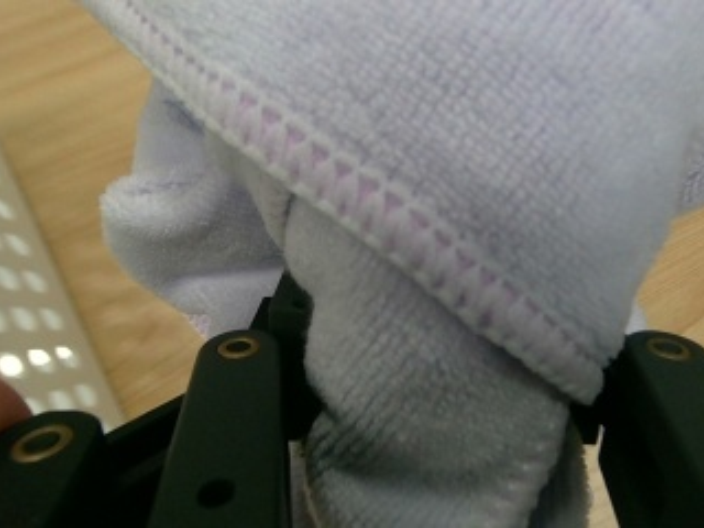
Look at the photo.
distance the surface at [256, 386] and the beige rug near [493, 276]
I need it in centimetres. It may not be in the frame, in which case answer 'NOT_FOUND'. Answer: NOT_FOUND
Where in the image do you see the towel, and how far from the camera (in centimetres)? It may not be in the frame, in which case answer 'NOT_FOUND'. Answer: [436, 221], 6.0 centimeters
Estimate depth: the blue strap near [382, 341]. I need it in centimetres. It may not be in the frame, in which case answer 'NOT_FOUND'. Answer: NOT_FOUND
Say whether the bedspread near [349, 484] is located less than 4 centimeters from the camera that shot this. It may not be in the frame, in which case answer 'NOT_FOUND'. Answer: NOT_FOUND
